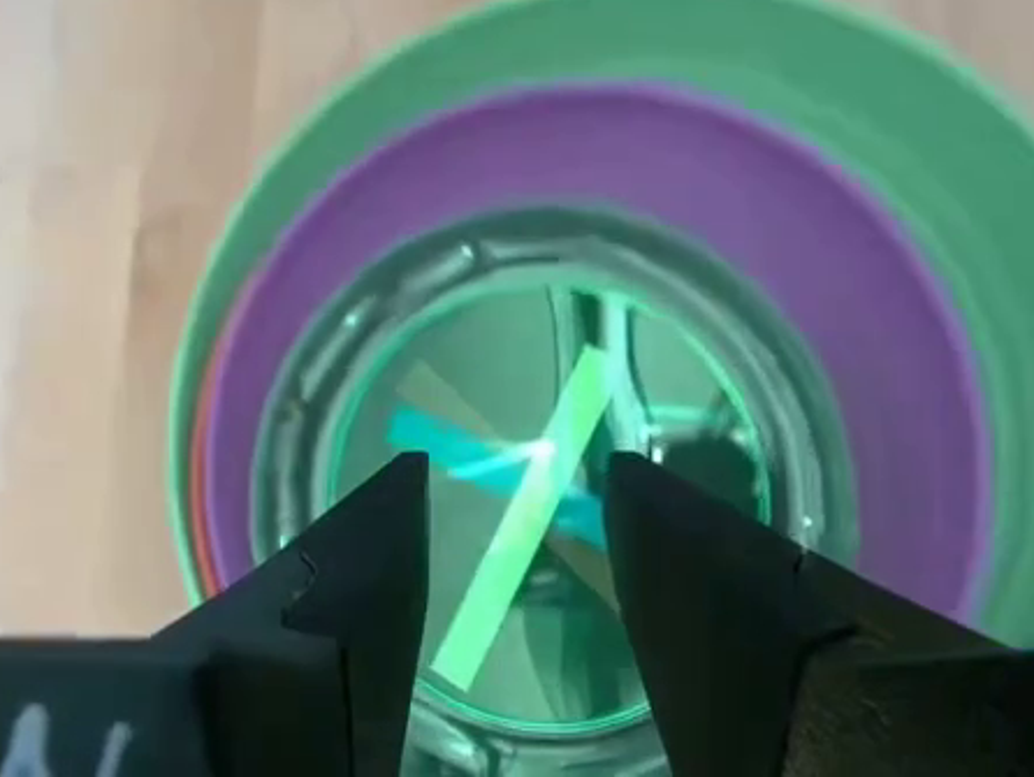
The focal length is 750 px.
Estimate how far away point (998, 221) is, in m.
0.200
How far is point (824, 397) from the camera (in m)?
0.179
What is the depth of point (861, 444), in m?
0.174
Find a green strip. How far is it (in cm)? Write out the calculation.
Location: (578, 409)
Edge pixels: (449, 680), (605, 356)
Size in the image = √((605 − 449)² + (680 − 356)²) = 360 px
True size ≈ 10.0 cm
Depth = focal length × true size / size in the image = 750 × 10.0 / 360 = 20.8 cm
